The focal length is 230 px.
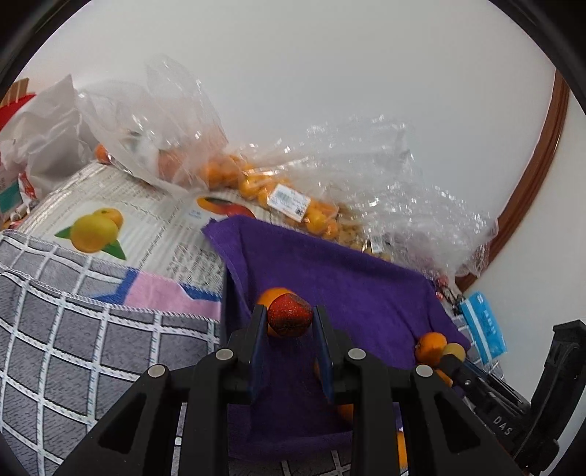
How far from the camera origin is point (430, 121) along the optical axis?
32.4 centimetres

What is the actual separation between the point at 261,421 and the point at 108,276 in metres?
0.159

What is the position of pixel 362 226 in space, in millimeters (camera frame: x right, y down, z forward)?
(116, -44, 341)

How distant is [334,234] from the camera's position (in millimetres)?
337

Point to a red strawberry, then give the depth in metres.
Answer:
[289,316], 0.114 metres

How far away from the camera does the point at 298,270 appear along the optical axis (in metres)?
0.247

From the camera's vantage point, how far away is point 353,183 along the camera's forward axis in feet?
1.128

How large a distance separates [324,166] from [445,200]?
203mm

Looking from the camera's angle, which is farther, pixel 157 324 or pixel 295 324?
pixel 157 324

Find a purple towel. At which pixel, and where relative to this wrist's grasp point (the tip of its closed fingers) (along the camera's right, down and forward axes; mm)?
(347, 278), offset (76, -4, 151)

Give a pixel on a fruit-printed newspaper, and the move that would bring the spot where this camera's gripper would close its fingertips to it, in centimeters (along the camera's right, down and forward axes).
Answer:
[120,216], offset (-17.7, -7.5, 5.5)

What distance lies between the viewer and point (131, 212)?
19.8 cm

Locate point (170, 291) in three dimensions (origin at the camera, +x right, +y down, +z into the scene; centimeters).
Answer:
(-9.5, 3.0, 16.2)

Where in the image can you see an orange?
[273, 295]

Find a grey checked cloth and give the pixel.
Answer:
(73, 330)

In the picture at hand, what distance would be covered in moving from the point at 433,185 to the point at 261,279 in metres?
0.445

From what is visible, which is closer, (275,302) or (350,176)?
(275,302)

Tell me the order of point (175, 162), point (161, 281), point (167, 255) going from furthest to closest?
point (175, 162), point (167, 255), point (161, 281)

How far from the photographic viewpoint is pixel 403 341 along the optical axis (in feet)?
0.783

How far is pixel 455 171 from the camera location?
1.280 feet

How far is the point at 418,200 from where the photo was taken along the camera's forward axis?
1.061 ft

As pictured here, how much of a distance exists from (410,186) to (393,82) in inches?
7.86
